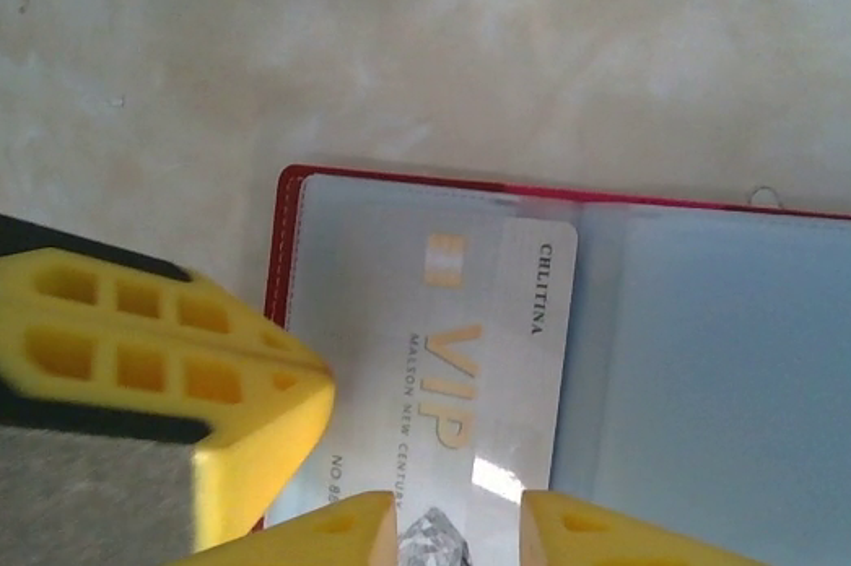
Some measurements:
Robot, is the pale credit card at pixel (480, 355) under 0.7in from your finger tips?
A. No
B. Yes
A
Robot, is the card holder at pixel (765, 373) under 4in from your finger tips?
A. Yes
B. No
A
